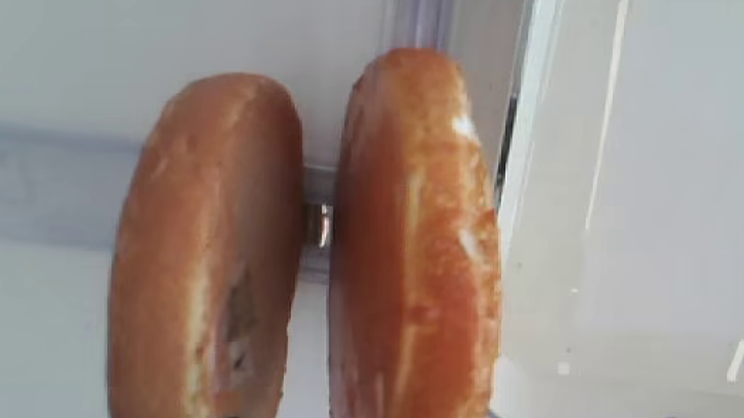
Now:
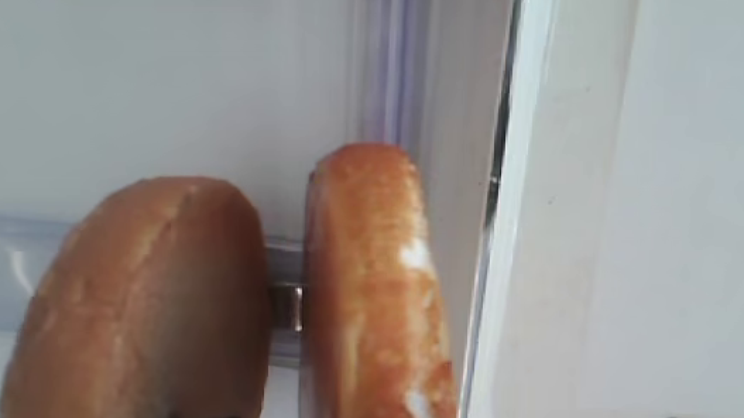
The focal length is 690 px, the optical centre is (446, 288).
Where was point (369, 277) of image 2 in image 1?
[427, 139]
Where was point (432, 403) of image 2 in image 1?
[480, 240]
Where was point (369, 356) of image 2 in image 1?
[428, 200]
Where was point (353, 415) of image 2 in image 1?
[415, 248]
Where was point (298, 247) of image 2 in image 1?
[330, 166]
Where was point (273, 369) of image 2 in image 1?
[300, 284]
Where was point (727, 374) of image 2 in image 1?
[707, 298]
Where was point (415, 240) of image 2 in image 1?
[463, 115]
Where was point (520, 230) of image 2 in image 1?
[529, 159]
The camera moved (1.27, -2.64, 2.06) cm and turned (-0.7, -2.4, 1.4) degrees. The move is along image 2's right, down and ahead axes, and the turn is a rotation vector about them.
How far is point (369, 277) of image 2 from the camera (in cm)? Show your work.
Match in image 1: (427, 139)
Lens distortion: small
Without the rotation = (427, 139) rotated by (0.7, 2.4, -1.4) degrees = (452, 130)
Disparity in y = 130 - 277 = -147 px
Pixels from centre = 130 - 288 = -158 px
Depth = (focal length · move down - pixels from centre · move ahead) / disparity = (690 · (-2.64) - (-158) · 2.06) / (-147) = (-1821.6 - (-325.48)) / (-147) = -1496.12 / (-147) = 10.2 cm
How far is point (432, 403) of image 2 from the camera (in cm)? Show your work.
Match in image 1: (480, 240)
Lens distortion: small
Without the rotation = (480, 240) rotated by (0.7, 2.4, -1.4) degrees = (508, 230)
Disparity in y = 230 - 403 = -173 px
Pixels from centre = 230 - 288 = -58 px
Depth = (focal length · move down - pixels from centre · move ahead) / disparity = (690 · (-2.64) - (-58) · 2.06) / (-173) = (-1821.6 - (-119.48)) / (-173) = -1702.12 / (-173) = 9.8 cm
